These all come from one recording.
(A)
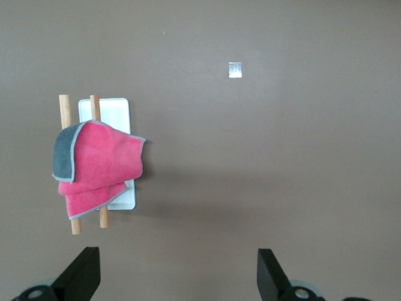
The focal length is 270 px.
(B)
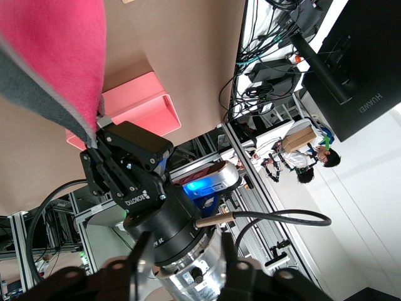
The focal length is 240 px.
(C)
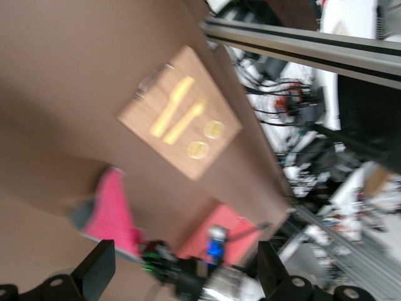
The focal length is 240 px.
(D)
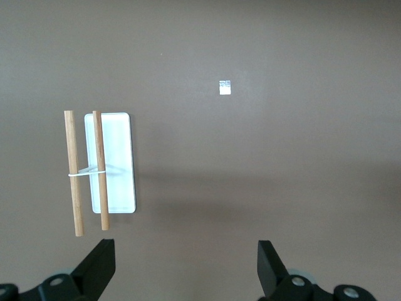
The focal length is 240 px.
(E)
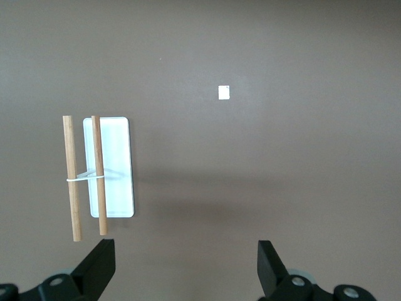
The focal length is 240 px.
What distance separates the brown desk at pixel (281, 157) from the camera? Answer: around 55.3cm
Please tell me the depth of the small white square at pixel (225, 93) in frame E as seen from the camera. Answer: around 54.2cm
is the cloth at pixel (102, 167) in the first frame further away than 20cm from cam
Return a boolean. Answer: true
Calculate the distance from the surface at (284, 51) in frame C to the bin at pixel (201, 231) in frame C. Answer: around 74.3cm
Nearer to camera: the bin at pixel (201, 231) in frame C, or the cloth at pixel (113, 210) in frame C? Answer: the cloth
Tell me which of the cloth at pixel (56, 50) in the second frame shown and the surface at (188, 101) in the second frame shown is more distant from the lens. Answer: the surface at (188, 101) in the second frame shown
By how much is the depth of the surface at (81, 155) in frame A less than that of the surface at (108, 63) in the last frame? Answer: 11.3cm
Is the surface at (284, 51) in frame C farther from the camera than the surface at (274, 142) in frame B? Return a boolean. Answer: false
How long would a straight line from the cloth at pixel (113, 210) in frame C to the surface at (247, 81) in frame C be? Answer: around 53.3cm
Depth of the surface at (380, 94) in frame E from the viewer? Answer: around 52.7cm
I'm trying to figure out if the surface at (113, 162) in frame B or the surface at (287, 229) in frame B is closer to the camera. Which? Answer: the surface at (113, 162) in frame B
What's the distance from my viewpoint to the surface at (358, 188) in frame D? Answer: around 55.4cm
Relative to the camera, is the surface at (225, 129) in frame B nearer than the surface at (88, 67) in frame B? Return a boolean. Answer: false
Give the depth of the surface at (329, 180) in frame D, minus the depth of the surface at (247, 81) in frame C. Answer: -19.7cm
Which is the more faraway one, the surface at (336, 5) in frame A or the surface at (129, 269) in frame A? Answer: the surface at (129, 269) in frame A
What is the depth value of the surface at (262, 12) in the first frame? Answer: around 52.1cm
